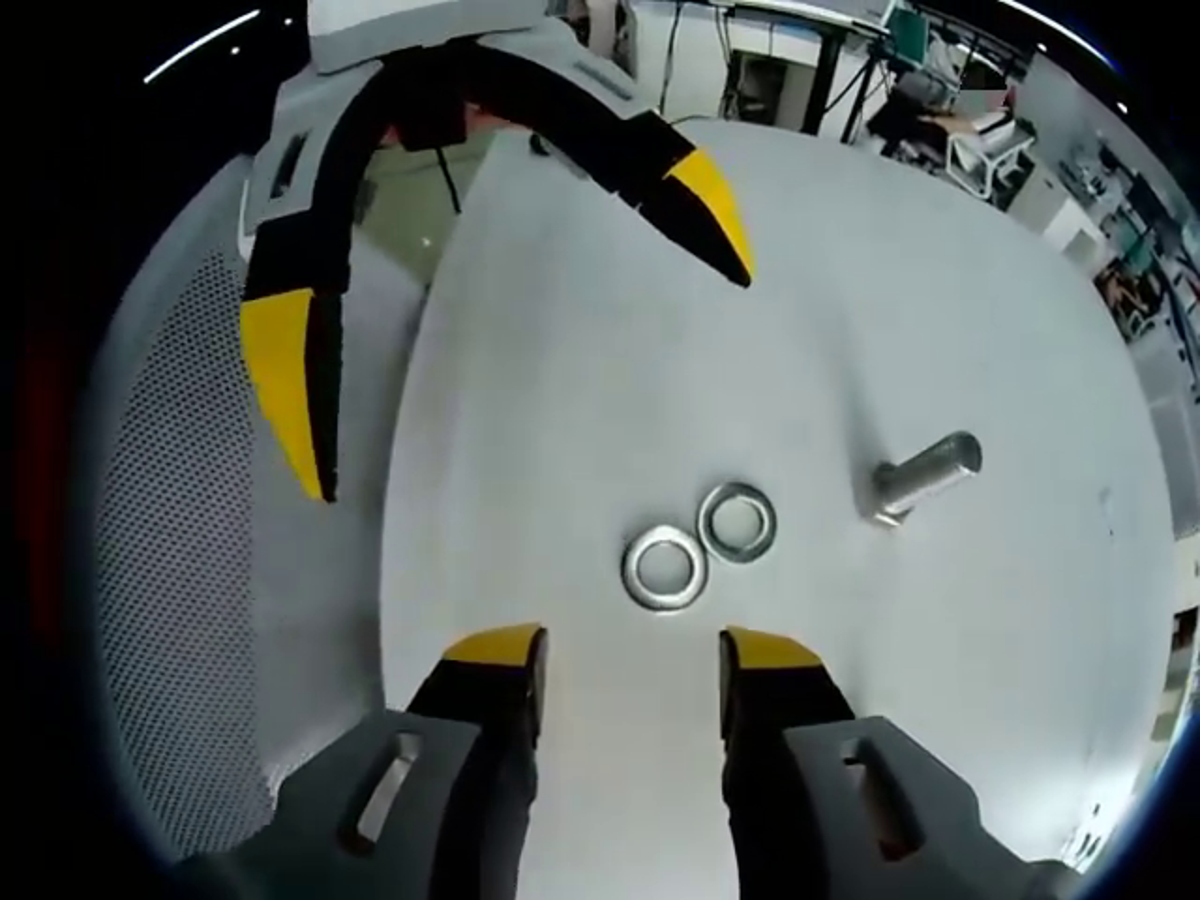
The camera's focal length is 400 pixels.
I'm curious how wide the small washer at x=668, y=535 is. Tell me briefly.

Looks like 34 millimetres.

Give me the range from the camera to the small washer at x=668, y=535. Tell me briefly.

The small washer at x=668, y=535 sits about 160 millimetres away.

